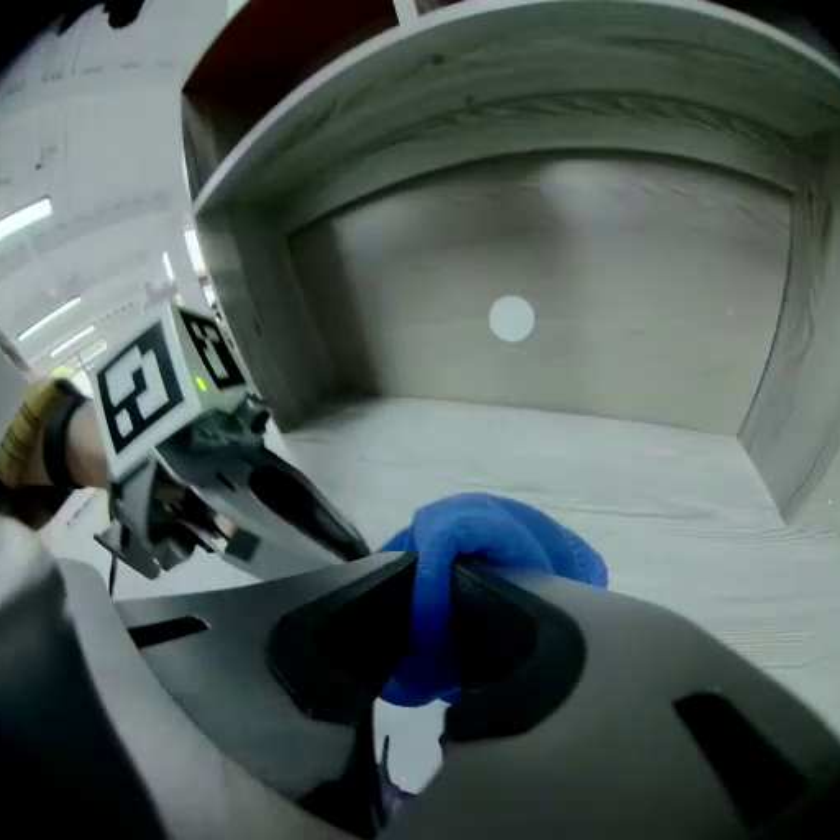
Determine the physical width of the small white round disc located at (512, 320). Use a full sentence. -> Measured across, the small white round disc located at (512, 320) comes to 0.048 m.
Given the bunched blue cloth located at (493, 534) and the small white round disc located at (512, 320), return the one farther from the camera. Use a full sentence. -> Checking the bunched blue cloth located at (493, 534) against the small white round disc located at (512, 320), the farther from the camera turns out to be the small white round disc.
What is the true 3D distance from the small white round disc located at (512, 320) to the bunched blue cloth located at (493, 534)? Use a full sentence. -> The actual distance between the small white round disc located at (512, 320) and the bunched blue cloth located at (493, 534) is close to 0.231 m.
